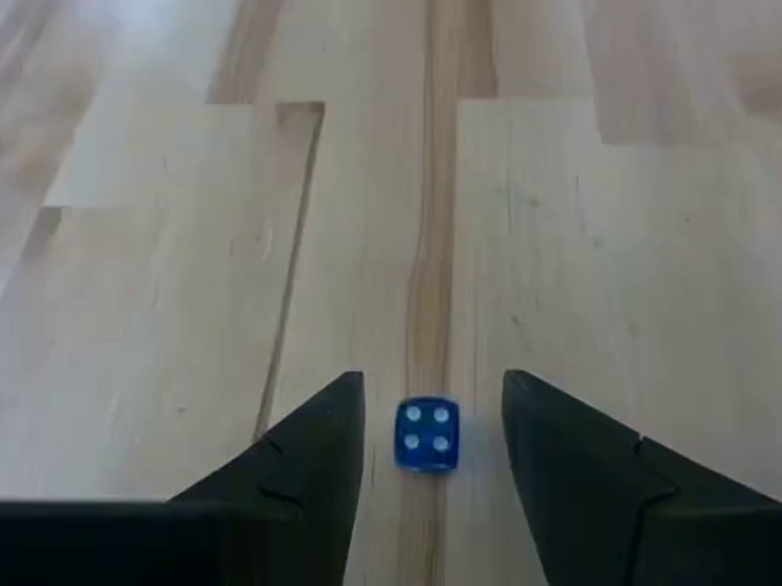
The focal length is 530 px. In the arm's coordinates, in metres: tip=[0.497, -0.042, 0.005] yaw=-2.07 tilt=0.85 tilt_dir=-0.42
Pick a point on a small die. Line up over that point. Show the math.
Small die: pixel (429, 435)
Where the gripper would land: (438, 404)
Gap right in the picture ~ -0.002 m
Gap up in the picture ~ -0.007 m
Picture right, in the arm's axes = (cos(yaw), sin(yaw)) = (cos(-2.07), sin(-2.07)) = (-0.479, -0.878)
Picture up, in the arm's axes = (-sin(yaw), cos(yaw)) = (0.878, -0.479)
Move = gap right * picture right + gap up * picture up = -0.002 * (-0.479, -0.878) + (-0.007) * (0.878, -0.479) = (-0.005, 0.005) m
Target = tip + move = (0.497, -0.042) + (-0.005, 0.005) = (0.492, -0.037) m
Distance to move = sqrt((-0.005)**2 + 0.005**2) = 0.007 m
Lined up already (within 0.02 m)? 0.007 < 0.02, so yes
